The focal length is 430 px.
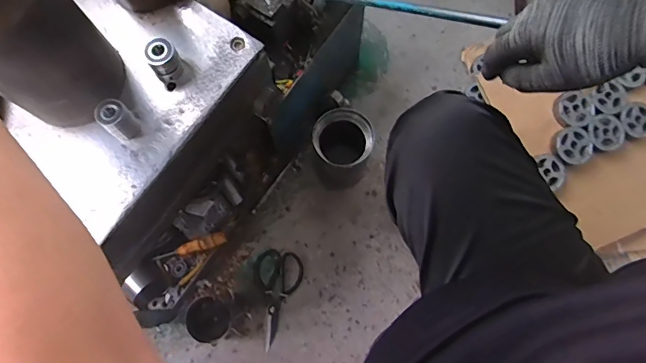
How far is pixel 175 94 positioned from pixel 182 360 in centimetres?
59.9

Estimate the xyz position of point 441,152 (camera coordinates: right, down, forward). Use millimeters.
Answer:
(134, -33, 484)

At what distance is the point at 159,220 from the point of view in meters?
0.608

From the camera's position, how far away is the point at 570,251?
491 mm

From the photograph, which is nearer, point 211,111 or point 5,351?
point 5,351

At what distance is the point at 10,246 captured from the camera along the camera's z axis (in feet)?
0.691

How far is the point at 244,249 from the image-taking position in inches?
37.37

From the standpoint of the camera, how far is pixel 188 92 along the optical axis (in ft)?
1.847

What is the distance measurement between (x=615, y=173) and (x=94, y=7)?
102.5 cm

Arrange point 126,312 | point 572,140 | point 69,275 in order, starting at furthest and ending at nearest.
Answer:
point 572,140 > point 126,312 > point 69,275

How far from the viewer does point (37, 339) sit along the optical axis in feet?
0.636

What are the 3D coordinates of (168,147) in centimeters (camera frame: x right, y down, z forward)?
(-19.4, -4.2, 54.0)

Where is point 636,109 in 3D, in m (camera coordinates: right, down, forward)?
(0.677, -0.156, 0.925)

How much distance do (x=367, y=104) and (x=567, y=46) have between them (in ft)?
2.344

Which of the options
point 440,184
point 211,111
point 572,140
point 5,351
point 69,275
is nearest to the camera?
point 5,351

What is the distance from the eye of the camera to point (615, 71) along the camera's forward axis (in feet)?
1.133

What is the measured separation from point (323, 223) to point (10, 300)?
796 mm

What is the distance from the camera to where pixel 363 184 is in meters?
0.998

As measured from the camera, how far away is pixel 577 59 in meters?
0.346

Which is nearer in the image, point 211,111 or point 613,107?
point 211,111

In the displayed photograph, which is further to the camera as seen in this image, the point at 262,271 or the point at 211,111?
the point at 262,271

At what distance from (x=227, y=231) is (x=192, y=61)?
456mm

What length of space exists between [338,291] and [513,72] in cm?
64.7
